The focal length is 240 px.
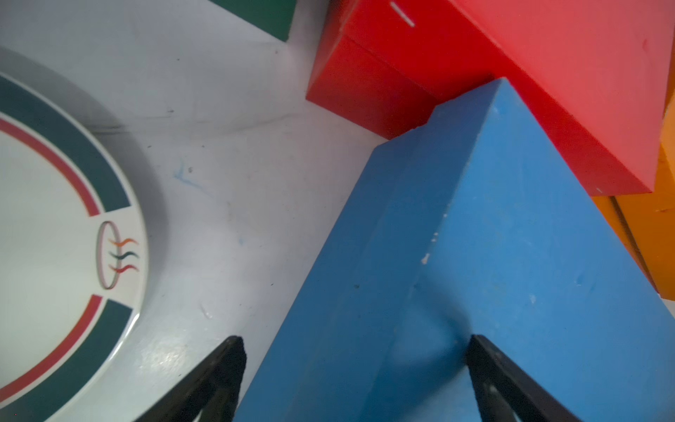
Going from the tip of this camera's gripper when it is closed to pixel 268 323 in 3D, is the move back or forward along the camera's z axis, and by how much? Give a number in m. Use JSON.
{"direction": "forward", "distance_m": 0.078}

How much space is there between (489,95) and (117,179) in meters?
0.191

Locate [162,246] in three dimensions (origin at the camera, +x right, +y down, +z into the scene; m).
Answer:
(-0.112, 0.021, 0.146)

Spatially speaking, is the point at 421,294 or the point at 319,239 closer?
the point at 421,294

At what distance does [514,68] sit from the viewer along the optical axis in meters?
0.110

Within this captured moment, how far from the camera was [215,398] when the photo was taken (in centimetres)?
8.1

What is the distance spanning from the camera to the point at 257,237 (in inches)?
6.65

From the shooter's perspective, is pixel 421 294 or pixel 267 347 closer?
pixel 421 294

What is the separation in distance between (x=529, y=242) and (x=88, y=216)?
8.86 inches

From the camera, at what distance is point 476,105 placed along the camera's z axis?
115 millimetres

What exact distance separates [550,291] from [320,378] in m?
0.120

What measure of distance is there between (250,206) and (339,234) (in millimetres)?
66

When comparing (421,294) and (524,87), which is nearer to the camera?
(421,294)

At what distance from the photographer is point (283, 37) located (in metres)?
0.172

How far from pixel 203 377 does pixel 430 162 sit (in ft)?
0.396

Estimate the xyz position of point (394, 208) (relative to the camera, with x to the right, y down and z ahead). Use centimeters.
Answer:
(2.6, -0.1, 12.2)

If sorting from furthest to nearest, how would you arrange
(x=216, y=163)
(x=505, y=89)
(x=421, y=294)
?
(x=216, y=163), (x=505, y=89), (x=421, y=294)

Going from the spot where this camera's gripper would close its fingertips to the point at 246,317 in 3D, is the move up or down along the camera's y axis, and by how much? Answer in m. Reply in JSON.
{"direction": "down", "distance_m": 0.020}

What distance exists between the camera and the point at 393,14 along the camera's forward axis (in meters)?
0.100

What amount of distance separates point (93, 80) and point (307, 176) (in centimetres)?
12.9

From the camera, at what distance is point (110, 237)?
0.126 metres

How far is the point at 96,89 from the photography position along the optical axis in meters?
0.131

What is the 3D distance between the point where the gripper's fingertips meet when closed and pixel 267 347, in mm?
106

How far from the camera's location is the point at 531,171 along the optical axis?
0.382 feet

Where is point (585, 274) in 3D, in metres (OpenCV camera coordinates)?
(0.139, 0.034, 0.136)

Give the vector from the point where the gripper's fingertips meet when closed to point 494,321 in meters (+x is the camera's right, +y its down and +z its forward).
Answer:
(0.065, -0.006, 0.007)

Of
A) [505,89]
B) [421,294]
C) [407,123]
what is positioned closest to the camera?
[421,294]
